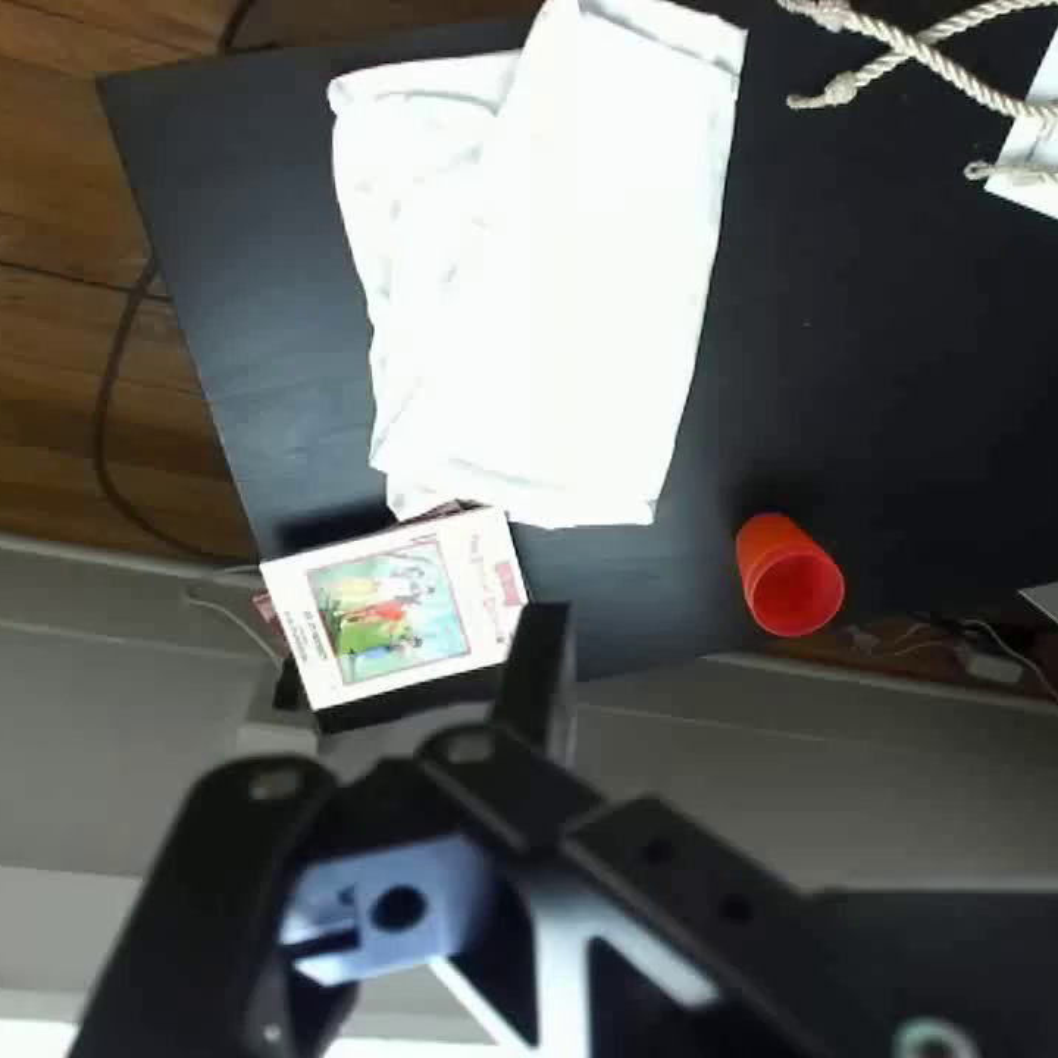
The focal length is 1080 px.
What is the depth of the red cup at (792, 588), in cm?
92.1
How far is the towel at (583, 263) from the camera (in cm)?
80.3
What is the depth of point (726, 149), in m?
0.792
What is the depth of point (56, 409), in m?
1.288
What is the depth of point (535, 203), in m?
0.777
